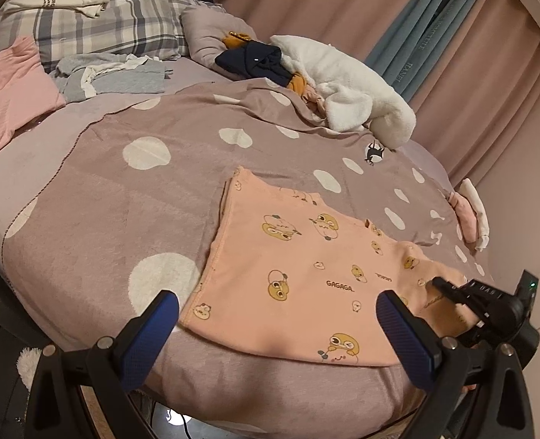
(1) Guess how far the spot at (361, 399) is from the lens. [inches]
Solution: approximately 6.3 in
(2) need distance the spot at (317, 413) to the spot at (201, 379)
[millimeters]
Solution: approximately 101 mm
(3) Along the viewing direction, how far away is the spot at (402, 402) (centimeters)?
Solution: approximately 16.5 cm
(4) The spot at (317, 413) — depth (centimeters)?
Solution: approximately 14.6 cm
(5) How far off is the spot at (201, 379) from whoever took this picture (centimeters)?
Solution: approximately 14.0 cm
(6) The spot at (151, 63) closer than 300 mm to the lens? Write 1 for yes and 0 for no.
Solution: 0
